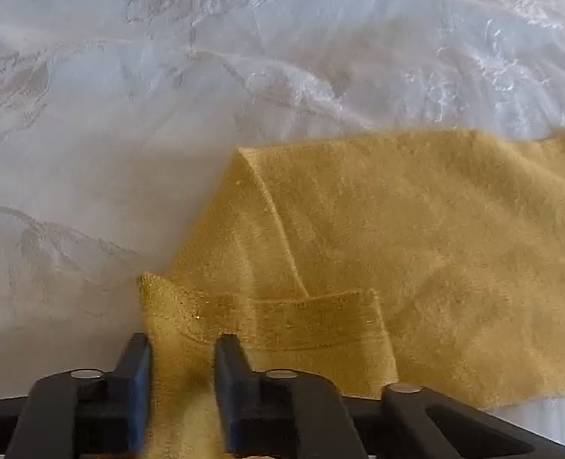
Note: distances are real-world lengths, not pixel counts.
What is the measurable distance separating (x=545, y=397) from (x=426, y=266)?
2.83 inches

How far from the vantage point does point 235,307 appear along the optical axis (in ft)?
0.559

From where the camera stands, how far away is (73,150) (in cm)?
19.7

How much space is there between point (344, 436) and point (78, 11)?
0.783 ft

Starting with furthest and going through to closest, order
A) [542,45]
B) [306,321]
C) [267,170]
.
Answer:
1. [542,45]
2. [267,170]
3. [306,321]

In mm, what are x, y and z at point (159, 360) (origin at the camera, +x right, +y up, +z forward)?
(-32, -35, 141)

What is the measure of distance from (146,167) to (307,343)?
8.8 cm

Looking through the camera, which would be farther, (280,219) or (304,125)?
(304,125)

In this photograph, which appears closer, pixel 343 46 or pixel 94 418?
pixel 94 418

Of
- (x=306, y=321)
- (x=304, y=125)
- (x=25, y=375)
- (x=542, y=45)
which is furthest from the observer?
(x=542, y=45)

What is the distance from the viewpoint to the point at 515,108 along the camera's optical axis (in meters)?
0.286

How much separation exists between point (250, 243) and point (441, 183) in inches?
3.72

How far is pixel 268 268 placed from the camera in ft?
0.598

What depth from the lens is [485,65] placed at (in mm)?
300

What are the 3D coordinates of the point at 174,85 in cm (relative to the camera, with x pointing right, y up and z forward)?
(-4.5, 6.2, 23.0)

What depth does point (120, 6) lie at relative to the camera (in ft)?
0.834

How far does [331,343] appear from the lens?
174 mm

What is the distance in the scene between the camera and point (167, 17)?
0.257m

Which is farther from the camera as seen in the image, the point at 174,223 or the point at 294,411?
the point at 174,223

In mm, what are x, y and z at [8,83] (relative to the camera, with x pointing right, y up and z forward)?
(-112, 61, 206)

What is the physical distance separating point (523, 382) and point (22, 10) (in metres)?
0.275

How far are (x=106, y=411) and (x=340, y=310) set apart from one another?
101 millimetres

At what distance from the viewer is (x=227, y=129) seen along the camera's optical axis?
0.733 feet
